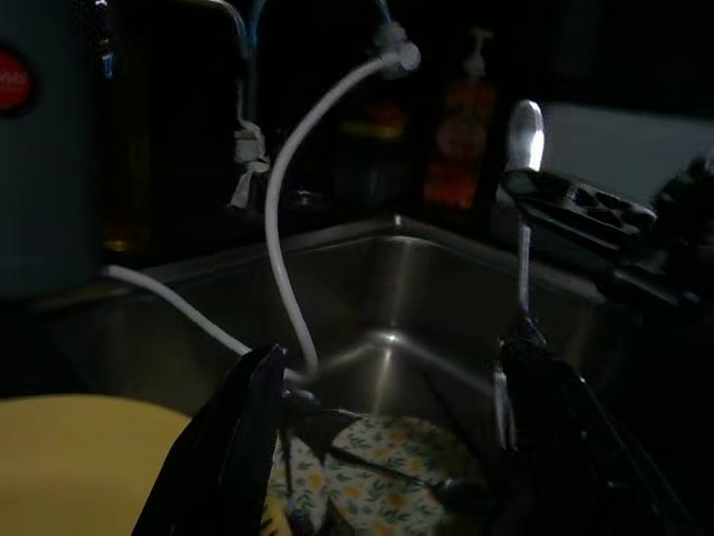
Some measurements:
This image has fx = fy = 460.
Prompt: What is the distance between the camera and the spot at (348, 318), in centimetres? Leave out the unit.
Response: 64.9

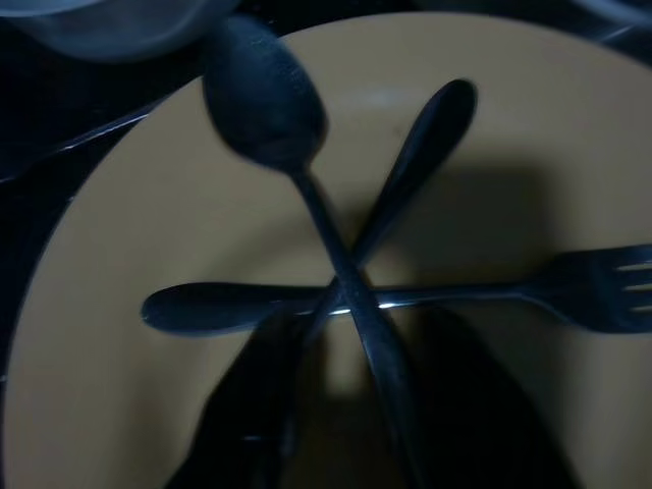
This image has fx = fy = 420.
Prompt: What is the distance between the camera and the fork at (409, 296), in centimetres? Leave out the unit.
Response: 11.2

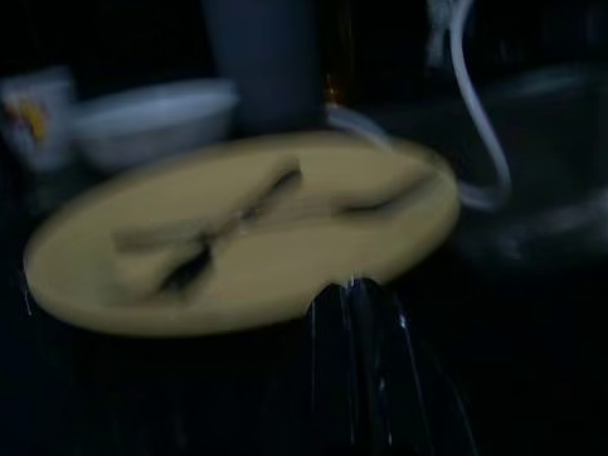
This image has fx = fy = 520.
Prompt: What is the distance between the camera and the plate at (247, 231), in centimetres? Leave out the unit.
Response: 25.9

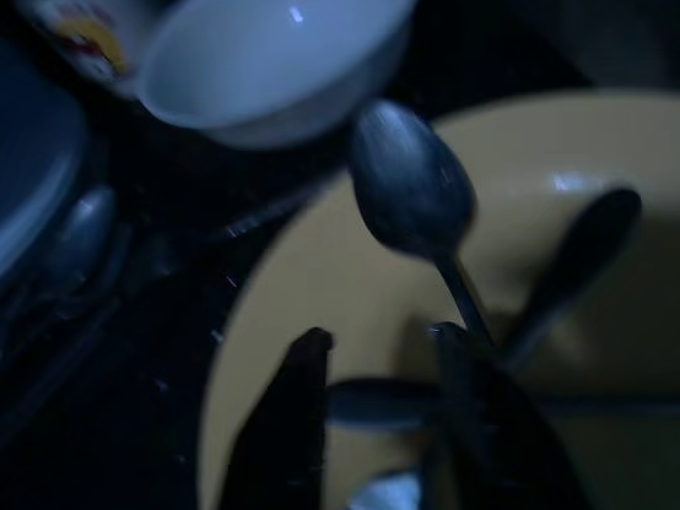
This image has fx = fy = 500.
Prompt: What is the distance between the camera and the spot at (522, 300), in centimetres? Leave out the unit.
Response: 16.4

